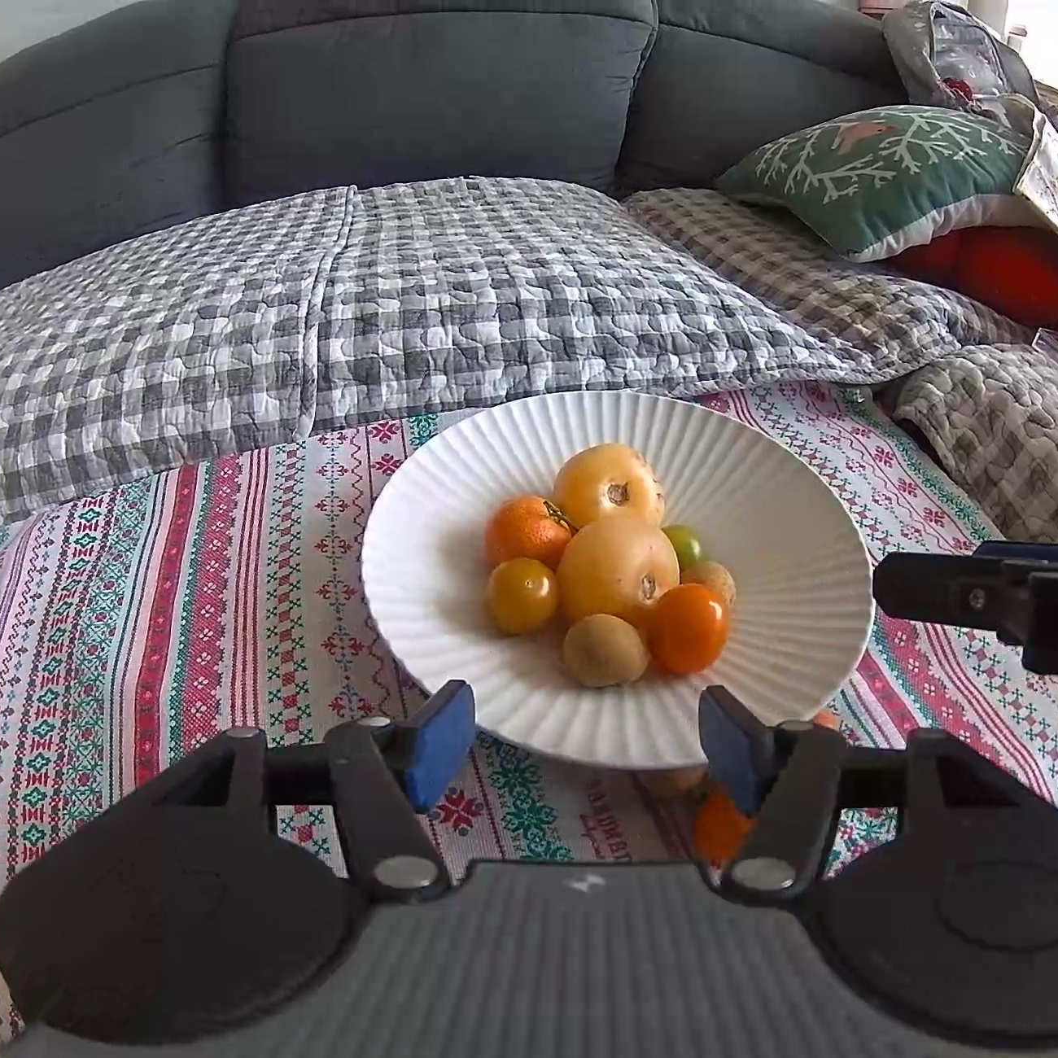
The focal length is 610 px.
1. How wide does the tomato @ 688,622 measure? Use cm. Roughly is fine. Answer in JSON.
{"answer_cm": 3}
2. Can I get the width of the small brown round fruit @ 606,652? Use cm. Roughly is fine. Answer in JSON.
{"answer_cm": 3}
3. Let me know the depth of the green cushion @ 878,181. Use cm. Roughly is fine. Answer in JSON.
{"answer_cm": 44}
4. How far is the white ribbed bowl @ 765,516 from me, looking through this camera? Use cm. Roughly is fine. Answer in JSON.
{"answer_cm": 28}
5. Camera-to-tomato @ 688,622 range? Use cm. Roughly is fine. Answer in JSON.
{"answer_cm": 22}
